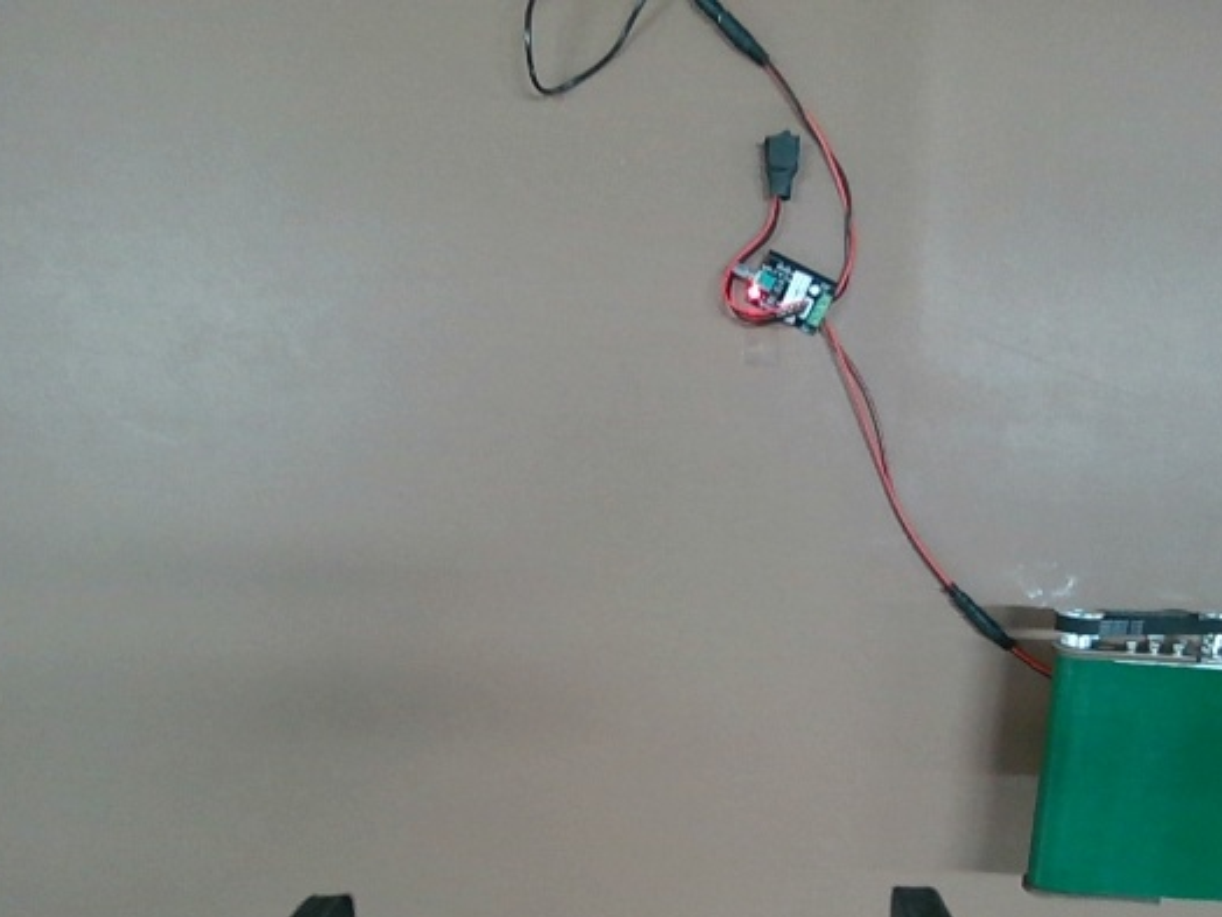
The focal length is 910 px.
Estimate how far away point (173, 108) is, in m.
0.56
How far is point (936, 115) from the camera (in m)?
0.56
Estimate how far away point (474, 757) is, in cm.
61.7
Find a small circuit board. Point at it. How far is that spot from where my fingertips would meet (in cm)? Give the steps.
Where the fingertips would meet: at (629, 911), depth ≈ 16.4 cm
Small circuit board: at (784, 290), depth ≈ 56.4 cm
Ahead = object depth − fingertip depth = 56.4 − 16.4 = 40.0 cm
Right of the fingertips ≈ 7.2 cm
Down from the fingertips ≈ -23.7 cm
Straight-line distance = √(ahead² + right² + down²) = √(40.0² + 7.2² + (-23.7)²) = 47.0 cm
